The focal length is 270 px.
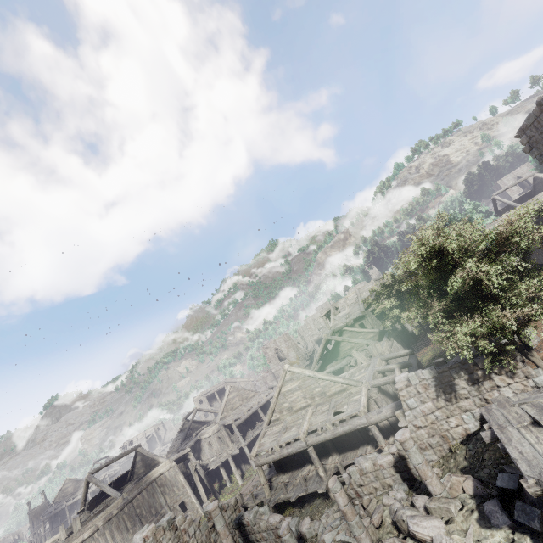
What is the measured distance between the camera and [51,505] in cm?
5319

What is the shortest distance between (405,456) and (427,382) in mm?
3501

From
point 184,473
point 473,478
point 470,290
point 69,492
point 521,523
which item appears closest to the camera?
point 521,523

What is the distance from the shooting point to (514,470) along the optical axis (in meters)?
8.59

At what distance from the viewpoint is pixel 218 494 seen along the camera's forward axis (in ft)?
90.9

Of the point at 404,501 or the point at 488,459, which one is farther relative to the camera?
the point at 404,501

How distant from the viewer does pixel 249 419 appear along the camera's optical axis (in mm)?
35719

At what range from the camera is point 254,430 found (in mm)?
34031

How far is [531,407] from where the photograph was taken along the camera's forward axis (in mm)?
7605

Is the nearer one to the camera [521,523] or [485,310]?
[521,523]

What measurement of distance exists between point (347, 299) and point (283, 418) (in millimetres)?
22500

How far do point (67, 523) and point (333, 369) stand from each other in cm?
6421

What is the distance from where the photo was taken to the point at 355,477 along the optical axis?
12.8m

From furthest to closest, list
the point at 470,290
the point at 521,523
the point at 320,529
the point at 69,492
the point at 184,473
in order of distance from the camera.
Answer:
the point at 69,492
the point at 184,473
the point at 320,529
the point at 470,290
the point at 521,523

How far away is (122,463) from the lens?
6444cm

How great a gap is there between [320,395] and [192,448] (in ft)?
87.9

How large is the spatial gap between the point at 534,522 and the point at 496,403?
310 cm

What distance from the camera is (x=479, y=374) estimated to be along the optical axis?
10.9 metres

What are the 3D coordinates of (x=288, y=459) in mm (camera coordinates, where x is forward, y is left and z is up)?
(19266, -1234, -13335)

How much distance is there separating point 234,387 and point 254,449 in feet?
65.1

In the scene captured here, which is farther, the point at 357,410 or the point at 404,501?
the point at 357,410

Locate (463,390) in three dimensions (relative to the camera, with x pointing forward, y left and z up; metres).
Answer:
(11.11, -7.86, -4.88)

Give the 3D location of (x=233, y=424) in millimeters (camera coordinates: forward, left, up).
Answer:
(31766, 4417, -17918)
